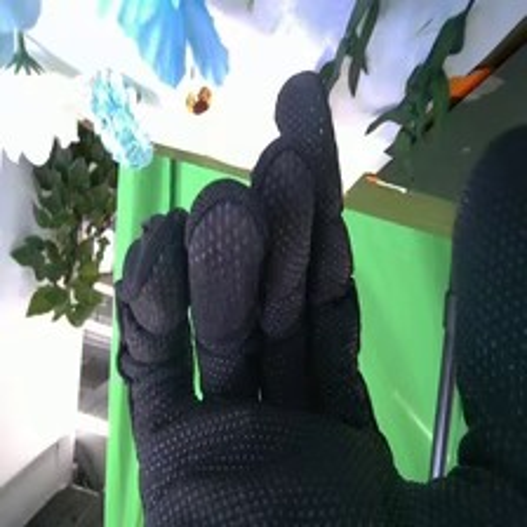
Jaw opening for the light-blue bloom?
2.6cm

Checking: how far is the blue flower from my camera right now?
7.4cm

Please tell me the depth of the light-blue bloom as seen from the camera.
17.9cm

